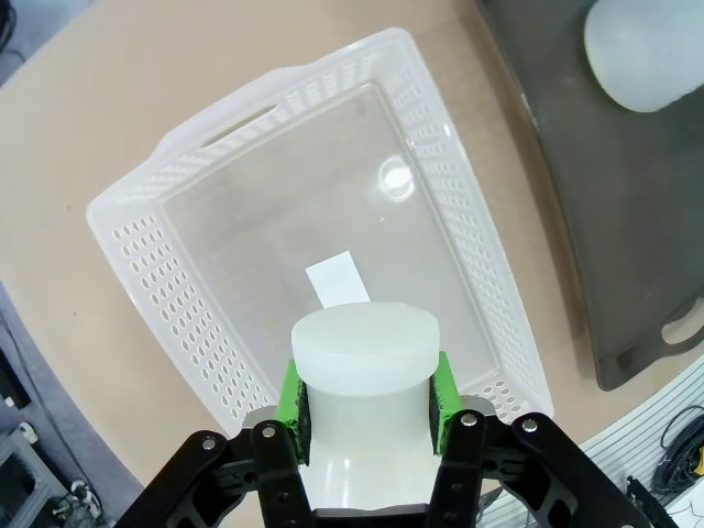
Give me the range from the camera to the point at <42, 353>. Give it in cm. 30.7
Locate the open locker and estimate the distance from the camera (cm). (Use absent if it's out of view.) absent
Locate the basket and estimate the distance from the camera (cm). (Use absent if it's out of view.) <220, 121>, 19.5 centimeters
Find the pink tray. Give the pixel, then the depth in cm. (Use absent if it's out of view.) absent
